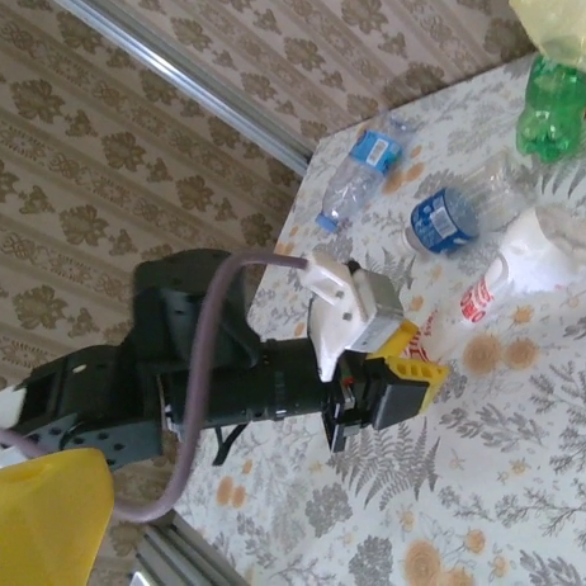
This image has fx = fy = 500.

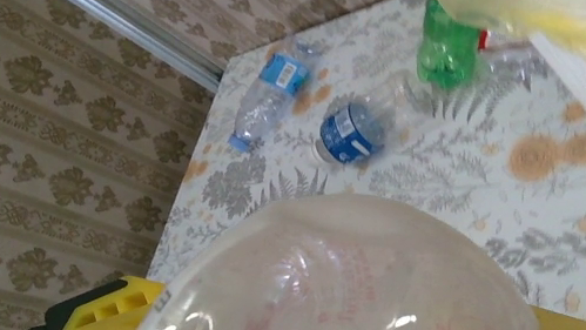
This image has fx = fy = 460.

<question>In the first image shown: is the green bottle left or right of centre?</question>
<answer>Right</answer>
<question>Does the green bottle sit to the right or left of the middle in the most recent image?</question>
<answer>Right</answer>
